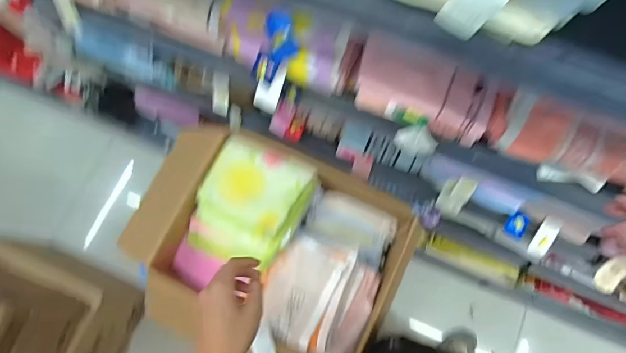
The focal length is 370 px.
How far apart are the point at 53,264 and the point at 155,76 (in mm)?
847

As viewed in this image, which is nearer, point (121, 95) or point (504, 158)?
point (504, 158)

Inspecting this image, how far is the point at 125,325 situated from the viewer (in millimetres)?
1275

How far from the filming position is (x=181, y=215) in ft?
2.39

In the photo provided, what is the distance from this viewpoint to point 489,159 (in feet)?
1.91

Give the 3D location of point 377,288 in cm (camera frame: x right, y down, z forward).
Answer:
(11.9, 20.7, 68.2)

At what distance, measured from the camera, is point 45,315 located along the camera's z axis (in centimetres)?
96.7

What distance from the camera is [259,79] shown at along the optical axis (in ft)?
1.90

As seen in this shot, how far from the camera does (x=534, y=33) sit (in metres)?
0.33

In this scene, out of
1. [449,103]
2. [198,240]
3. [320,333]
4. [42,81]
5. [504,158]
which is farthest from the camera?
[42,81]

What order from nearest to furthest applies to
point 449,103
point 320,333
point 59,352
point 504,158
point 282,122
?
point 449,103, point 504,158, point 320,333, point 282,122, point 59,352

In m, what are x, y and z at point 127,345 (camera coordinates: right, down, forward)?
(-0.646, 0.594, 1.326)

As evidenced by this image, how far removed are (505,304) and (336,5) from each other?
1324mm

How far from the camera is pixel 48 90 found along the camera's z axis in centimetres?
148.9

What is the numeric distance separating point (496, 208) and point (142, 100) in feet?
3.37

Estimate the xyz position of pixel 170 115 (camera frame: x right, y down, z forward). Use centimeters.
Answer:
(-44.4, -19.0, 119.8)

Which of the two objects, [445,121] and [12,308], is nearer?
[445,121]

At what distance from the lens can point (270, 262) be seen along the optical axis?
0.68m

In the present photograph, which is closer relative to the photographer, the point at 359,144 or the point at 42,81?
the point at 359,144

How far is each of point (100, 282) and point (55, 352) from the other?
1.061 feet

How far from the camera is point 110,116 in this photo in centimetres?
141.1

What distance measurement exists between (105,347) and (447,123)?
1272 millimetres

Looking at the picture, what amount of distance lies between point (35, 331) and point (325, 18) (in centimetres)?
102.9
